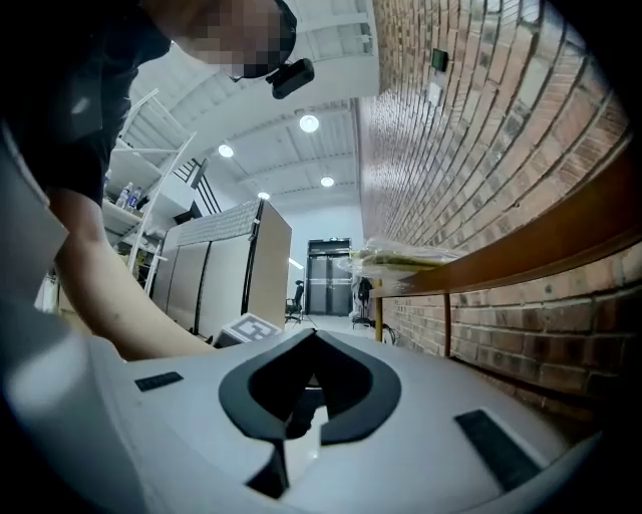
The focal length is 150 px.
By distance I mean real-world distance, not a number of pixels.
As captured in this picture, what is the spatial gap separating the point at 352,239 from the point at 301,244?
2108 millimetres

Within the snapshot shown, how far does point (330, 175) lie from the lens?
19.545 ft

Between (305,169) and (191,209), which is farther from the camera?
(305,169)

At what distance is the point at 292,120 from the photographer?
3.560m

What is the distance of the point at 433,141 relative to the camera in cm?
50.3

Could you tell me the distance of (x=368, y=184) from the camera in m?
3.087

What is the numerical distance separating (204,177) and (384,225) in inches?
182.50

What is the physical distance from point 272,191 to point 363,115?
561.4cm

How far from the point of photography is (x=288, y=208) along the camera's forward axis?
6.956 m

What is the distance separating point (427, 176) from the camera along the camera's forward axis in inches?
25.26

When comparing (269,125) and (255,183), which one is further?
(255,183)

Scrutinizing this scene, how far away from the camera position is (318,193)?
268.15 inches

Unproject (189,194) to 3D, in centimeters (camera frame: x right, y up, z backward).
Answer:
(-313.6, 144.8, -287.7)

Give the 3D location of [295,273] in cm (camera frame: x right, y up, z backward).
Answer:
(-83.1, -71.6, -542.3)

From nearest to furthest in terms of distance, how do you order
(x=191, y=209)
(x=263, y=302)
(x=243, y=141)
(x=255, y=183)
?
1. (x=263, y=302)
2. (x=191, y=209)
3. (x=243, y=141)
4. (x=255, y=183)

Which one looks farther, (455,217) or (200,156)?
(200,156)

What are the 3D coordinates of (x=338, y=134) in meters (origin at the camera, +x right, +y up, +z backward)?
(0.669, 3.949, -4.206)

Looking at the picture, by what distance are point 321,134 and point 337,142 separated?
0.645 meters

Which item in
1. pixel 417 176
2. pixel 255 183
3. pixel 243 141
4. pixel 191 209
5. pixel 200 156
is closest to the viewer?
pixel 417 176

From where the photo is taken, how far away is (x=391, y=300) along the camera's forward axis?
159.5 cm

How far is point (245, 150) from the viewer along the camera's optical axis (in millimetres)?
4519

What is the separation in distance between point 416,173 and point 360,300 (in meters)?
2.814

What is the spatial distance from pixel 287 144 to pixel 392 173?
481.1 centimetres
